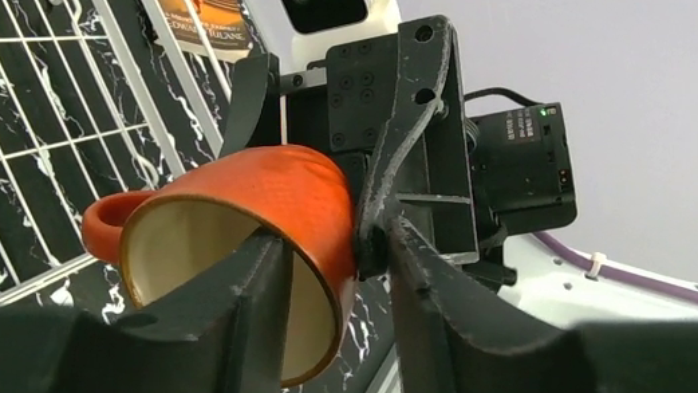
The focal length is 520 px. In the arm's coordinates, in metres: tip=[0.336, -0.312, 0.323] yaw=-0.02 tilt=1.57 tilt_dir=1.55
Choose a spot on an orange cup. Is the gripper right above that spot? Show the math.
Orange cup: pixel (173, 232)
Where the gripper would land: (342, 225)
Error right in the image ≈ -0.030 m
Error up in the image ≈ -0.005 m
Image right, in the arm's axes = (cos(yaw), sin(yaw)) = (cos(-0.02), sin(-0.02)) = (1.000, -0.020)
Image up, in the arm's axes = (-sin(yaw), cos(yaw)) = (0.020, 1.000)
Move = error right × image right + error up × image up = -0.030 × (1.000, -0.020) + (-0.005) × (0.020, 1.000) = (-0.030, -0.004) m
New position = tip + move = (0.336, -0.312) + (-0.030, -0.004) = (0.306, -0.316) m
Length of the move = √((-0.030)² + (-0.004)²) = 0.030 m
Lined up (within 0.02 m)? 0.030 ≥ 0.02, so no
